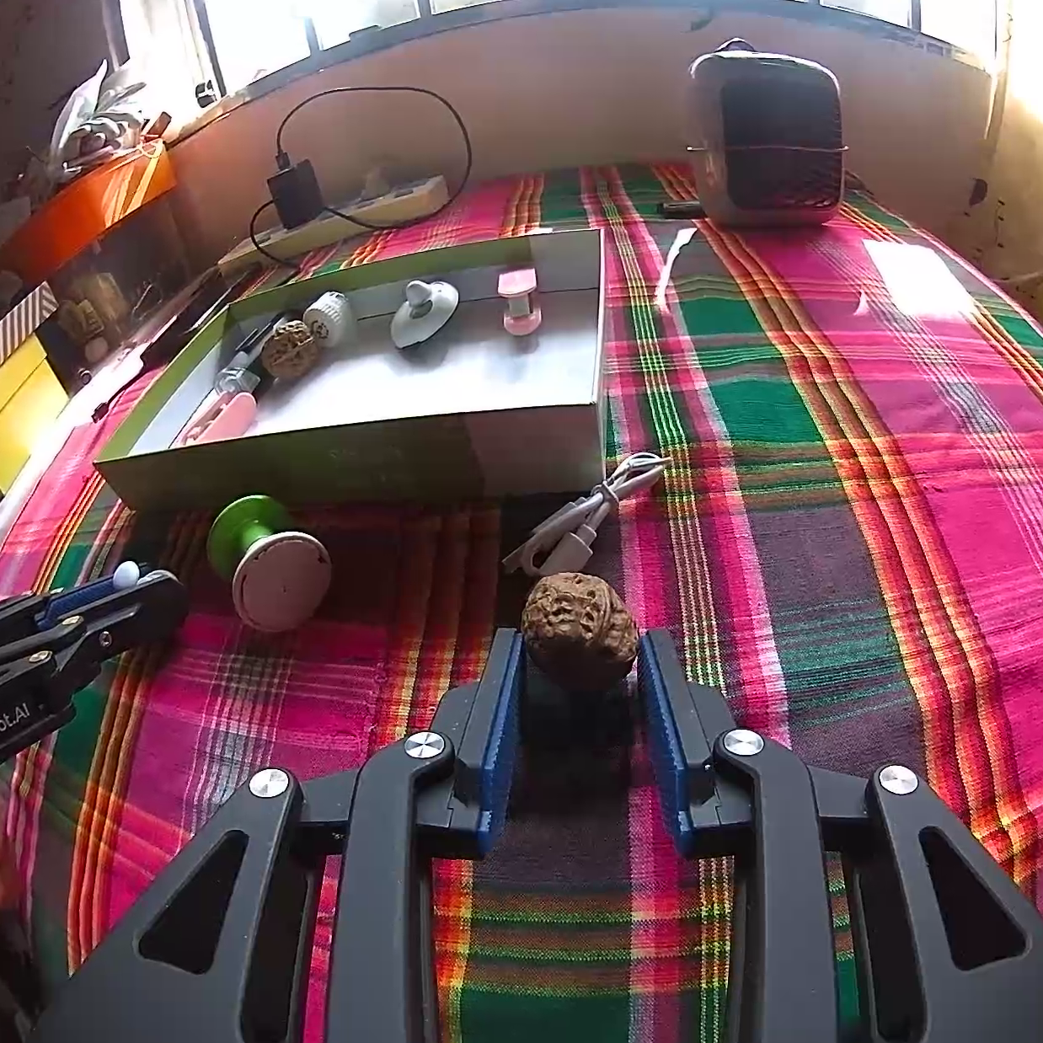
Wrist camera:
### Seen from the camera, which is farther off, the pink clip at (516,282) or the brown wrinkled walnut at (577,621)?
The pink clip is more distant.

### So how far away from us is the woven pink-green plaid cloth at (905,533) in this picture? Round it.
Maybe 14 cm.

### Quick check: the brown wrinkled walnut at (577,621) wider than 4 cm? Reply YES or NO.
NO

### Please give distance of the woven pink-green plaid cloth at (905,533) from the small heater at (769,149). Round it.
roughly 28 cm

